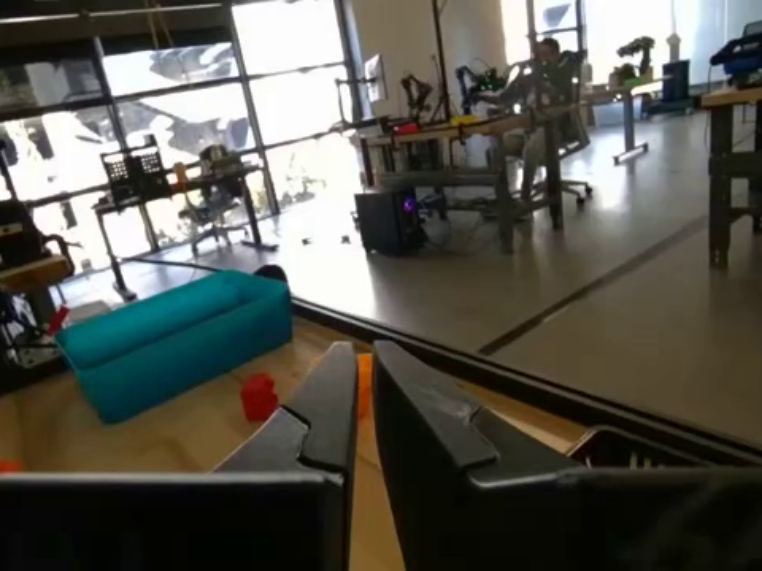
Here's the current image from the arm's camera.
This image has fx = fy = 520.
| the black basket @ column 610, row 449 vertical offset from gripper line, tool frame (inches; use signs: + is down) | +5.1 |
| fingertip advance needed to reach the black basket @ column 610, row 449 (inches) | 5.4 |
| hand lateral shift for the black basket @ column 610, row 449 (inches; count right as positive) | +5.8 |
